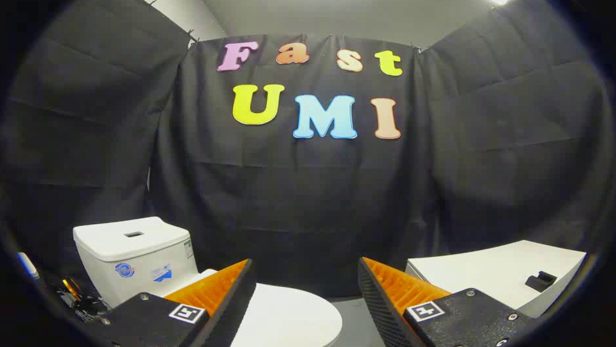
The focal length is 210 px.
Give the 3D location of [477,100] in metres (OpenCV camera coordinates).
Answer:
(0.925, -0.449, 0.824)

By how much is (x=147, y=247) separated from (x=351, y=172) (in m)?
1.011

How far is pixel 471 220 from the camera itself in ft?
2.676

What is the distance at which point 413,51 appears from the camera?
1.196m

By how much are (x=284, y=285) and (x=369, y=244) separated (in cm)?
56.8

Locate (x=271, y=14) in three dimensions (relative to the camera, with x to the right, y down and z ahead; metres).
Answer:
(-0.368, -1.835, 1.559)

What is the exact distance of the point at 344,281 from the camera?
1122 millimetres

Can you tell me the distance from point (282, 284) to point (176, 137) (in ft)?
3.881

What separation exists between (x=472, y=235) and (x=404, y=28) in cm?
214.3

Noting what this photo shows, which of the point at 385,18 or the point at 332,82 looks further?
the point at 385,18

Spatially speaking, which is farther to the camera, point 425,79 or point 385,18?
point 385,18

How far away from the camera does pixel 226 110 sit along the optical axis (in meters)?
1.135

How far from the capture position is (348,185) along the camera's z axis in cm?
114.1

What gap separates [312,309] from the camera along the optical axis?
0.434 meters

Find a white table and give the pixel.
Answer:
[494,274]

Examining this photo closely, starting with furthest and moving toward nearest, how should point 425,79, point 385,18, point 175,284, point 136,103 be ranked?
point 385,18 → point 425,79 → point 136,103 → point 175,284

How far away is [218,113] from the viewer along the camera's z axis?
3.685 feet

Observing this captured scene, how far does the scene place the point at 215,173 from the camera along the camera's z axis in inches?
43.57
